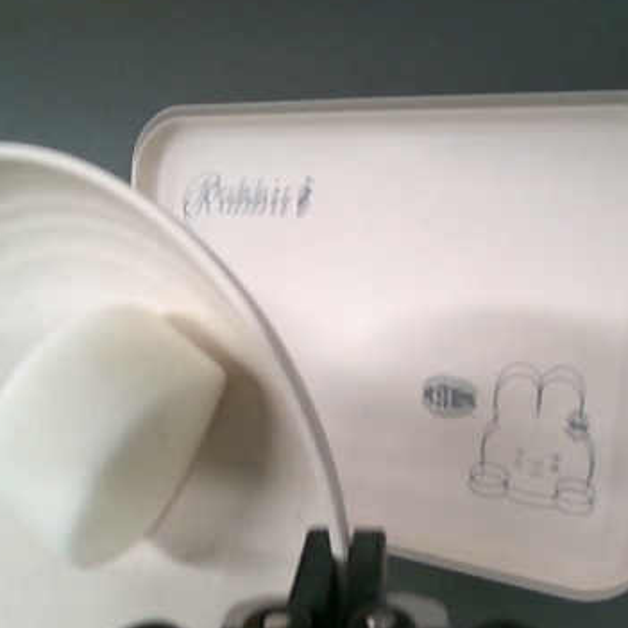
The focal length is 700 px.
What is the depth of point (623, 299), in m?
0.303
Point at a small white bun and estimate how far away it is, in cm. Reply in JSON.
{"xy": [95, 426], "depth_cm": 14.6}
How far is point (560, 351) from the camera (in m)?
0.315
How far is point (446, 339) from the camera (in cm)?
33.7
